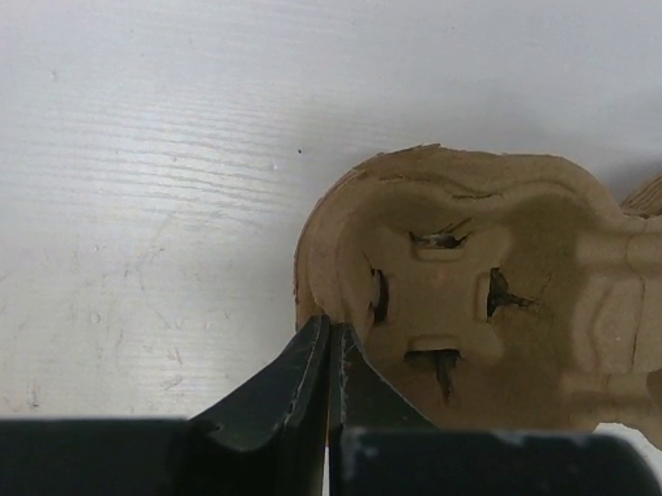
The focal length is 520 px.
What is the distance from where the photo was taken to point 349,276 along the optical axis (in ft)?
0.52

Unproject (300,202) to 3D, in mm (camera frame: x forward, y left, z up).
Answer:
(213, 12, 18)

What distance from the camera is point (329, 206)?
15.7 cm

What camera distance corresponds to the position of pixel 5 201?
0.683ft

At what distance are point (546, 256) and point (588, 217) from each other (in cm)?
2.4

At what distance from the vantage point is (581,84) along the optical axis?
8.33 inches

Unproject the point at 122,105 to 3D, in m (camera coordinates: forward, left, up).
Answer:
(0.206, 0.082, 0.056)

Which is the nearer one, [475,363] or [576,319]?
[576,319]

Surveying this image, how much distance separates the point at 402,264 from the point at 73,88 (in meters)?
0.14

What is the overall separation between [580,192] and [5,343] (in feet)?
0.74

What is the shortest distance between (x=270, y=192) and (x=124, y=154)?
5.9 cm

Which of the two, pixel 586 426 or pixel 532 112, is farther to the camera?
pixel 532 112

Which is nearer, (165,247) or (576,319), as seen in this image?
(576,319)

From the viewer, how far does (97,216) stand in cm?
21.0

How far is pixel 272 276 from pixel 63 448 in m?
0.18

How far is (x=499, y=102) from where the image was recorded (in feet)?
0.69

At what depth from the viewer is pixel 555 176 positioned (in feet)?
0.50

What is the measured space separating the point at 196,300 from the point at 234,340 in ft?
0.07

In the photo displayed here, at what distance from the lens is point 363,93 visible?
209 mm

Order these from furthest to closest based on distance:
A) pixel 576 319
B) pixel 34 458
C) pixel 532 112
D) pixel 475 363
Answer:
pixel 532 112, pixel 475 363, pixel 576 319, pixel 34 458

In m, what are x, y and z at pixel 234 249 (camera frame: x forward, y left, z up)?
(0.215, 0.040, -0.001)

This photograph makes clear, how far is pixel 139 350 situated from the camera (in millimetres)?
218

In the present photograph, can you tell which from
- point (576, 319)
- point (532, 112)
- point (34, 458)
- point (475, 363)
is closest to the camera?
point (34, 458)
